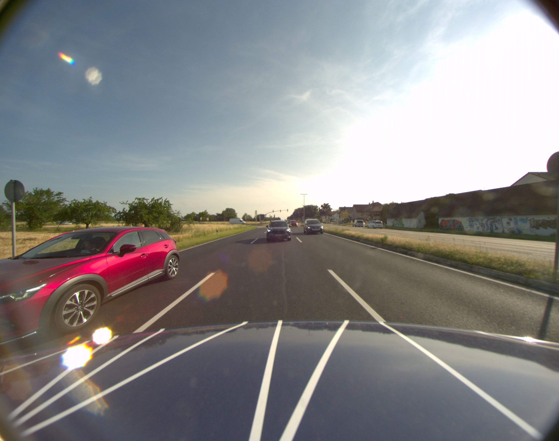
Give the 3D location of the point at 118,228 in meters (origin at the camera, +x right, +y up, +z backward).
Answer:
(-28.97, -1.07, -34.96)

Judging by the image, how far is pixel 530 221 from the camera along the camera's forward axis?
22.9 meters

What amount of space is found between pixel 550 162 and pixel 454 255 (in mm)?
3365

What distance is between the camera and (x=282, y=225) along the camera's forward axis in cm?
1662

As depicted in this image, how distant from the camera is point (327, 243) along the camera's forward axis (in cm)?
1357

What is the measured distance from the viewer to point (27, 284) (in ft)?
8.82

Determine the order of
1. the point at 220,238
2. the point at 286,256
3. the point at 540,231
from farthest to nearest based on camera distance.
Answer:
the point at 540,231 → the point at 220,238 → the point at 286,256

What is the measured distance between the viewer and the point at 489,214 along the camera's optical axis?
2710cm

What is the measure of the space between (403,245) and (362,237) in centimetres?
435

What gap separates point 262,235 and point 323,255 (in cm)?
1467

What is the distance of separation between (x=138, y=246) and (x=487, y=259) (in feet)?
31.3

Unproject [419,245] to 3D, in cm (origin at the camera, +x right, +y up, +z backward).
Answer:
(605, -100, -856)

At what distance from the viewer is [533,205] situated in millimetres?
23002

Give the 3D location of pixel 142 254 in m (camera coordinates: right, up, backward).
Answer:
(-3.11, -0.72, -4.42)

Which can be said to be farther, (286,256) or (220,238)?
(220,238)

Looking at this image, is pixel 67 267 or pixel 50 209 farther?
pixel 50 209

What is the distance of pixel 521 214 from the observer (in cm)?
2339

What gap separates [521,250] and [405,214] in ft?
130

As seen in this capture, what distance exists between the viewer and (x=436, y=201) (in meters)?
40.1

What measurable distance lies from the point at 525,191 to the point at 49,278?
136 ft

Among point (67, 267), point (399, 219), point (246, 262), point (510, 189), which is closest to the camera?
point (67, 267)

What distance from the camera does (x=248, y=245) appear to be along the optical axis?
13492 millimetres

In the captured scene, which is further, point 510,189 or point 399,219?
point 399,219
